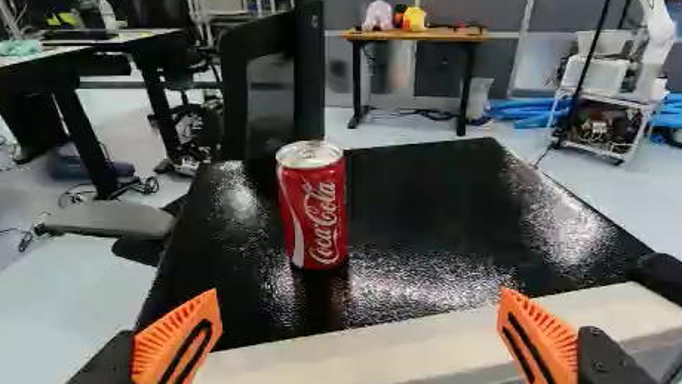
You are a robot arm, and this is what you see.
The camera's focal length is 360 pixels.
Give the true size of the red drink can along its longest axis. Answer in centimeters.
I'd put the red drink can at 11.3 cm.

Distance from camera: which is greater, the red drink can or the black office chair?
It's the black office chair.

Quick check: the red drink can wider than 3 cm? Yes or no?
yes

